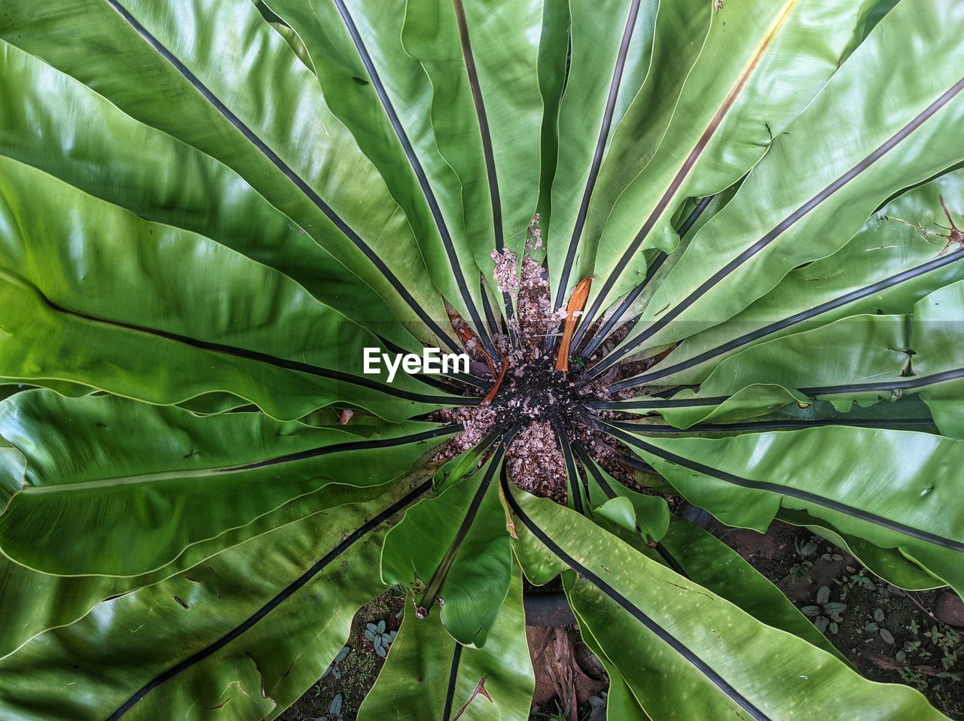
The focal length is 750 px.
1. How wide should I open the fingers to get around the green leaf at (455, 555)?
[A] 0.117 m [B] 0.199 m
A
